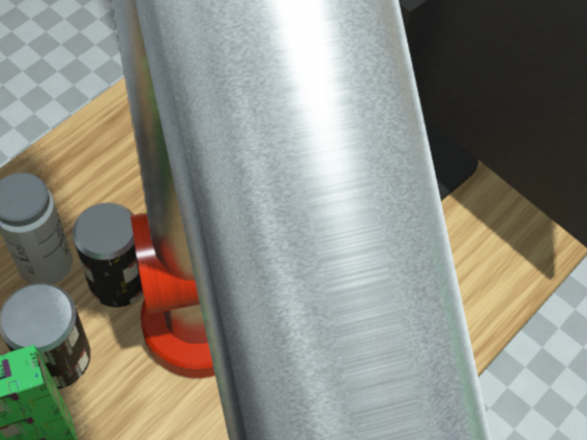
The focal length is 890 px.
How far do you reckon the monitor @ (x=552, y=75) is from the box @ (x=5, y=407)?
0.549 metres

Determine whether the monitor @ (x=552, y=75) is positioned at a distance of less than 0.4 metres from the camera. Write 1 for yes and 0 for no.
0

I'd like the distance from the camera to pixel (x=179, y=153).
0.234 metres

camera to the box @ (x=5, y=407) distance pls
0.742 metres

